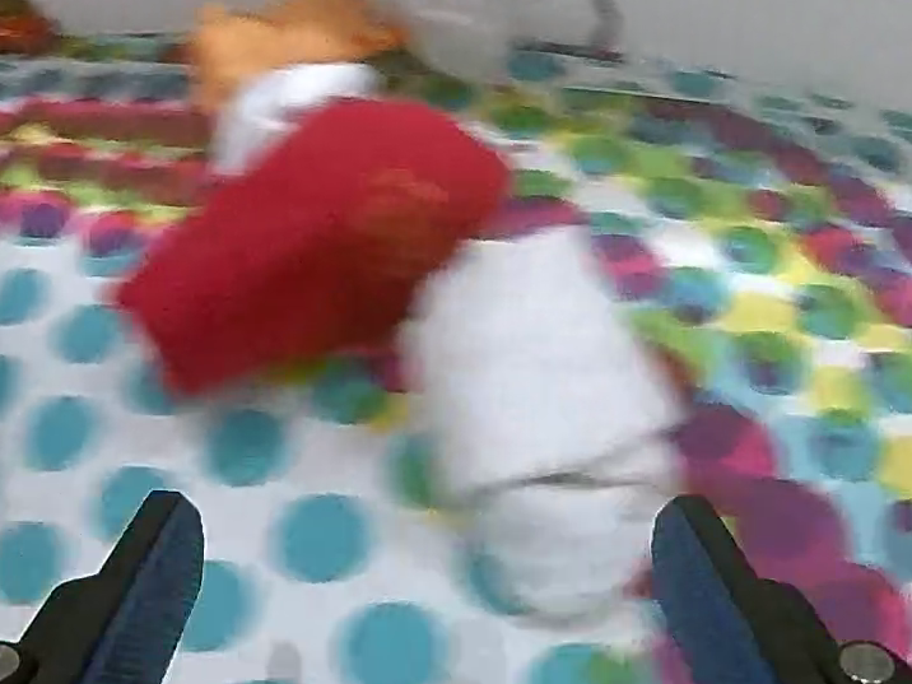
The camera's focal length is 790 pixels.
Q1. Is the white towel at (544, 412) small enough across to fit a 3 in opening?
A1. yes

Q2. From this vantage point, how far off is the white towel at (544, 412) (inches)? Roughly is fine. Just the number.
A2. 6

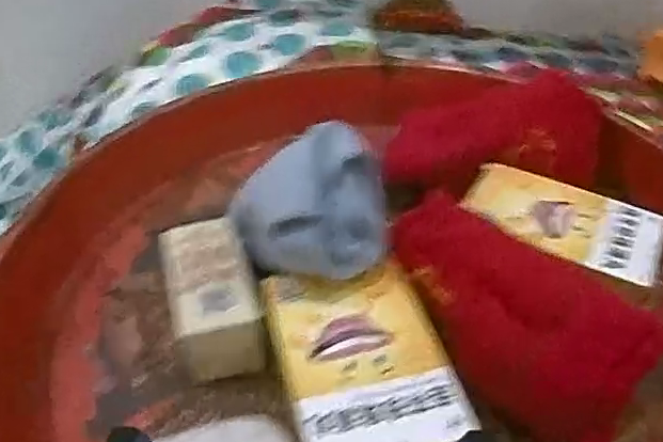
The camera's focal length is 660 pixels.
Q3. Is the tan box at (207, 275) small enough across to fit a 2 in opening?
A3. yes

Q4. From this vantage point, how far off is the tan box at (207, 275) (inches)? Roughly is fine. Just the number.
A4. 10

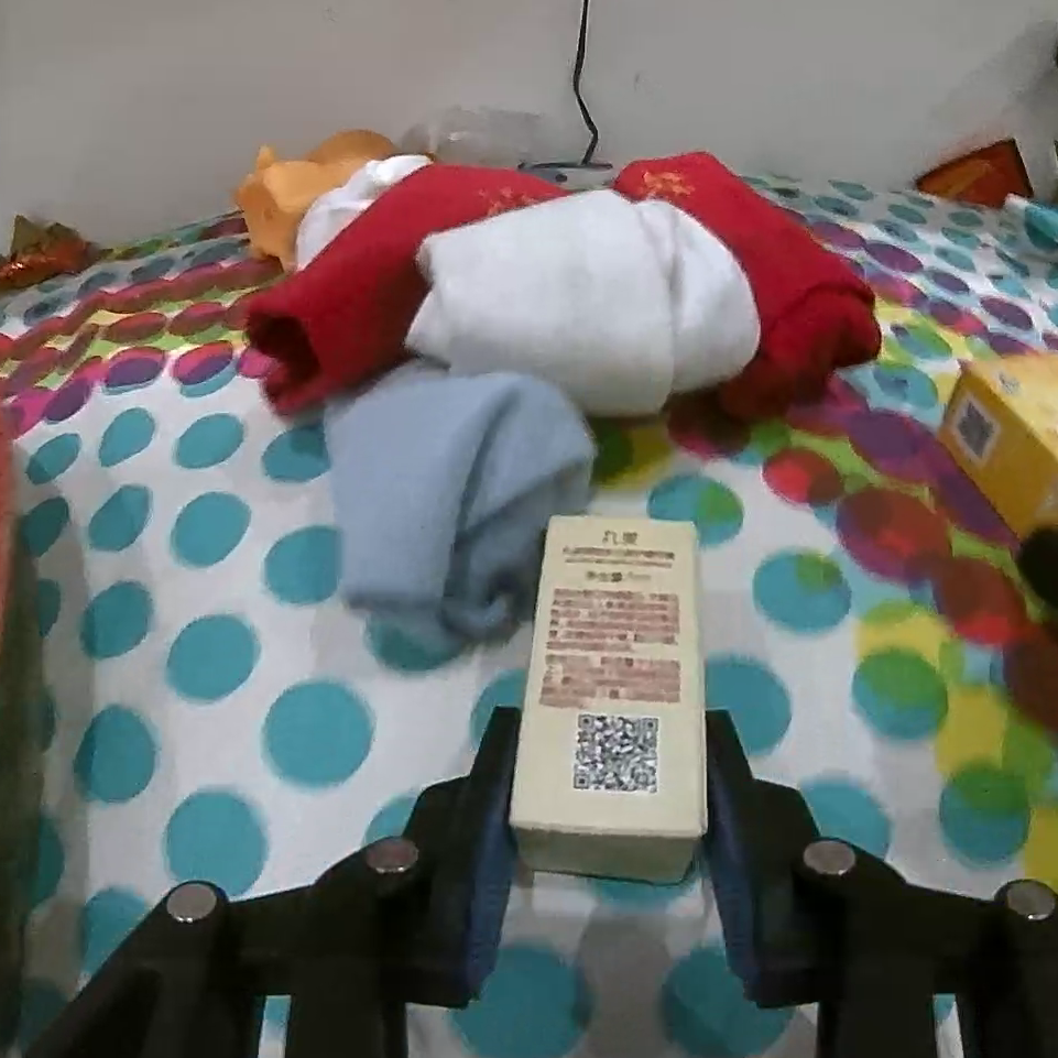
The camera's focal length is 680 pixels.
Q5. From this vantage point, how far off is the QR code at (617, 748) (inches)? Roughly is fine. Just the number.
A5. 4

